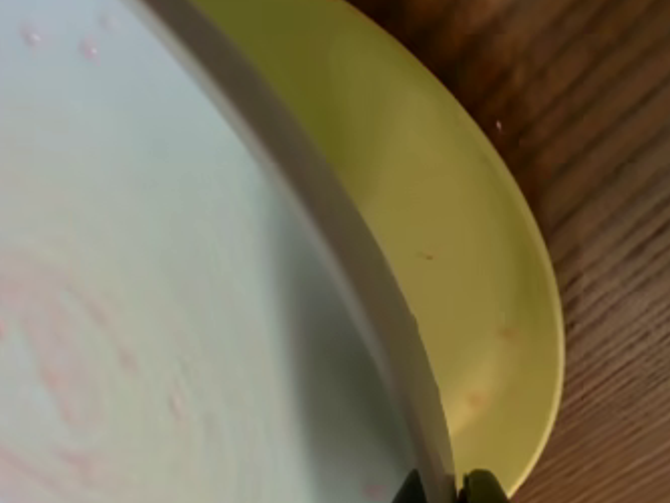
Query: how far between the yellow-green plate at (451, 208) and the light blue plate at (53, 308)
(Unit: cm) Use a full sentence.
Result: Between the yellow-green plate at (451, 208) and the light blue plate at (53, 308), the distance is 7.7 centimetres.
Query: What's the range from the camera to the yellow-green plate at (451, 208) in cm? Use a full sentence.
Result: The camera sees the yellow-green plate at (451, 208) at a depth of 13.4 centimetres.
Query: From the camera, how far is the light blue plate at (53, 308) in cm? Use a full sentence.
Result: The light blue plate at (53, 308) lies at roughly 12.9 centimetres from the camera.
